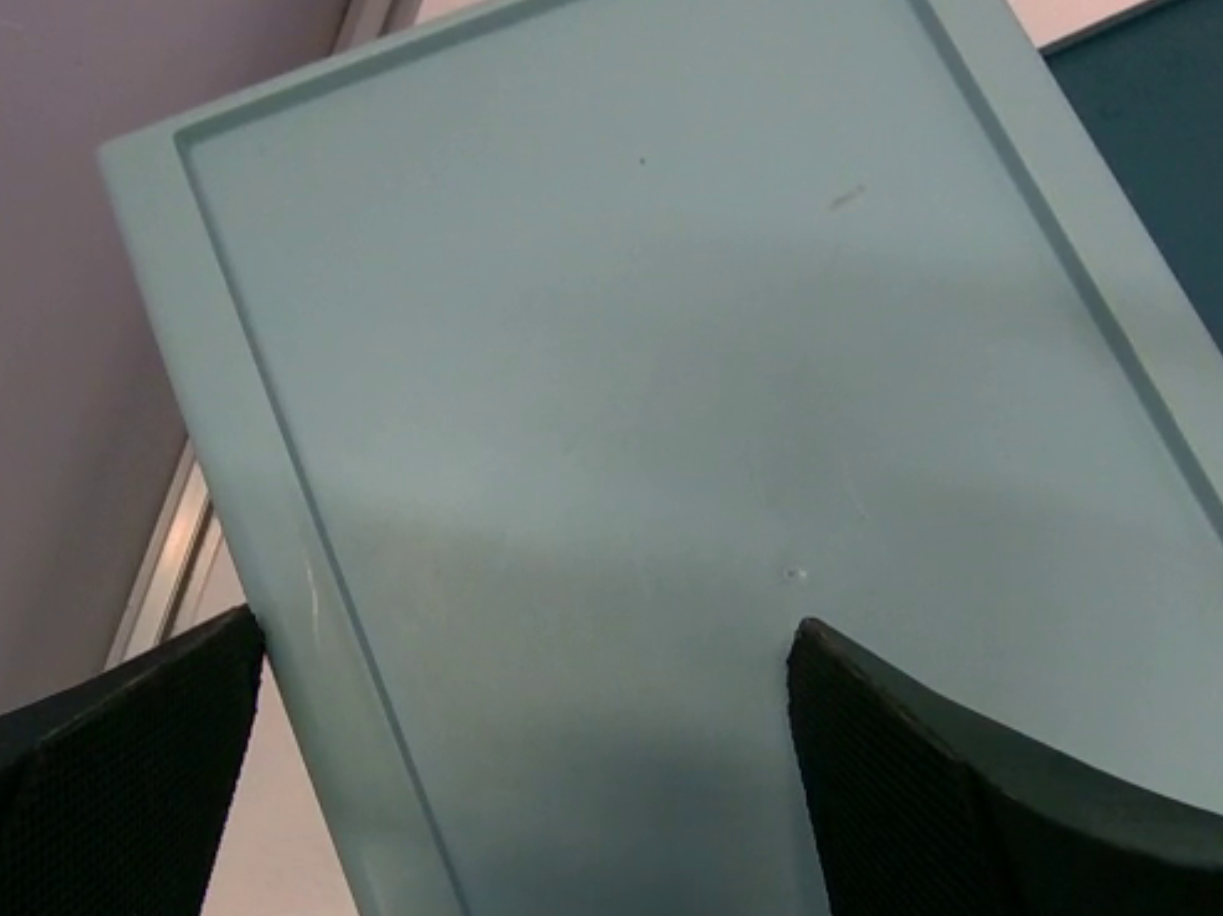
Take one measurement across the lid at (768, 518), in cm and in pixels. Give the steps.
Physical size ≈ 15.7 cm
Edge pixels: (285, 695), (1218, 355)
Apparent size = √((1218 − 285)² + (695 − 355)²) = 993 px
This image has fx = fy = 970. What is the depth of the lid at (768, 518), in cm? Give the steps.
Depth = focal length × physical size ÷ apparent size = 970 × 15.7 ÷ 993 = 15.3 cm
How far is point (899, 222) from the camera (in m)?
0.16
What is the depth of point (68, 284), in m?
0.28
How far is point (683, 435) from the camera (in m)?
0.16
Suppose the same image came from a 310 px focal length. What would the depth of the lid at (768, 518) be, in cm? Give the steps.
Depth = focal length × physical size ÷ apparent size = 310 × 15.7 ÷ 993 = 4.9 cm
